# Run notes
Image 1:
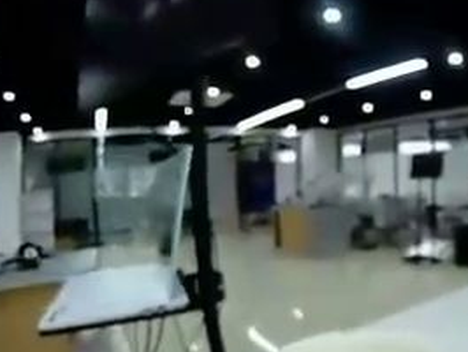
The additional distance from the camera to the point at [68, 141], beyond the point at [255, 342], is 367 cm.
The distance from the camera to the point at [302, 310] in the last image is 320 cm.
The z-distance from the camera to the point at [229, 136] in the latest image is 633 cm.
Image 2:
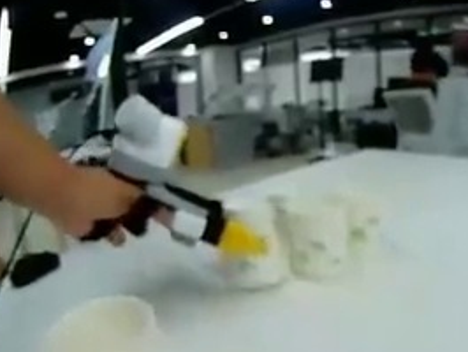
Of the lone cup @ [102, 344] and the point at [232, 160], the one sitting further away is the point at [232, 160].
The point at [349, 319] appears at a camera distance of 31 cm.
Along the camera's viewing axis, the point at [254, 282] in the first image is 428 cm out.
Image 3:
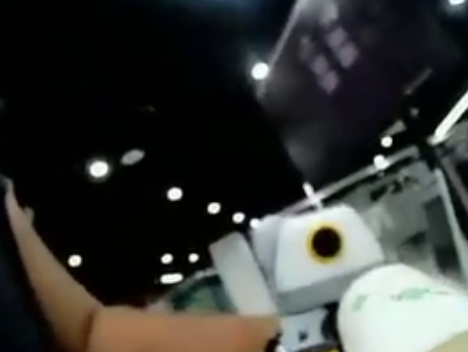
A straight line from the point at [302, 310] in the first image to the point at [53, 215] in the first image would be 493 cm long.
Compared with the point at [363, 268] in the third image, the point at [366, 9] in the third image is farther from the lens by 36 cm.
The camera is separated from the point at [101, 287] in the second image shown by 47 cm.
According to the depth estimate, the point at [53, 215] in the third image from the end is 615 cm from the camera.
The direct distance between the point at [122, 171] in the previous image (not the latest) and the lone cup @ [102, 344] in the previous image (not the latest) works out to 19 cm.
